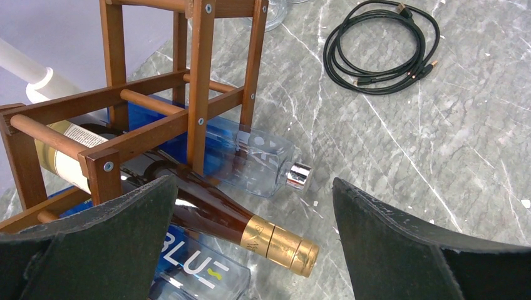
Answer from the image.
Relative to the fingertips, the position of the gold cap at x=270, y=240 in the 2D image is lower.
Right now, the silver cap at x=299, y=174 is 6.4 inches from the gripper tips.
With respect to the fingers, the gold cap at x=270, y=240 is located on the right.
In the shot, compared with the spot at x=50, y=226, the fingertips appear higher.
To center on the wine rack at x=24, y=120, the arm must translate left.
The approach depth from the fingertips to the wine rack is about 3.1 inches.
